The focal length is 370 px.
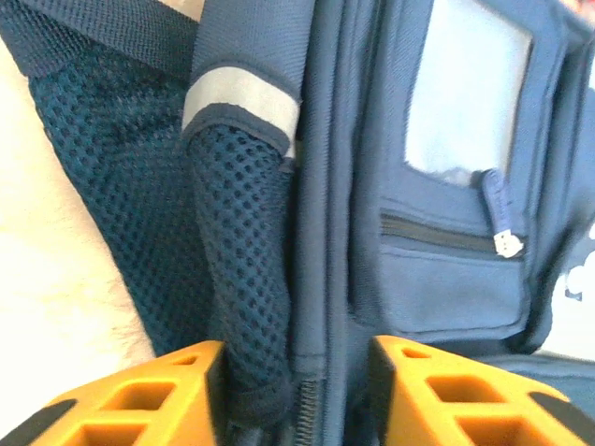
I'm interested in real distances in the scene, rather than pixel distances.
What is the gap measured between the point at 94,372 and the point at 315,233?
8.8 cm

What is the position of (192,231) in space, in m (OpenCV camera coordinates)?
(-0.031, 0.002, 0.107)

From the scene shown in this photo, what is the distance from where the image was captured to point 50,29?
90 mm

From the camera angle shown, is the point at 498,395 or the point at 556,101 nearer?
the point at 498,395

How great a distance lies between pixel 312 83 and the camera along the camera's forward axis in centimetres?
9.6

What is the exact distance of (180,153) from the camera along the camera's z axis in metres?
0.106

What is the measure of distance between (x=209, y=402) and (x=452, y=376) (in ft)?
0.164

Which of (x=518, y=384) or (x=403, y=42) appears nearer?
(x=518, y=384)

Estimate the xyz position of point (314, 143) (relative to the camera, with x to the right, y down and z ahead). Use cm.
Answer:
(0.5, -2.1, 9.6)

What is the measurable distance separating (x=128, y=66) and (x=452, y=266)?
142mm

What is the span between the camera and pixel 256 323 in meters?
0.080

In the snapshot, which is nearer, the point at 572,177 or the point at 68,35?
the point at 68,35

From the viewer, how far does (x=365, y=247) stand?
12.0 cm

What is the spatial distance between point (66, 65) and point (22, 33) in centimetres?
1.2

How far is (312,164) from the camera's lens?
0.314ft

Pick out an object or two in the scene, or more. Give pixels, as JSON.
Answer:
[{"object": "mesh pocket", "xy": [246, 242]}]

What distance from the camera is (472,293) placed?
164 mm

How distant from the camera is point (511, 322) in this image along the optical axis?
0.178m
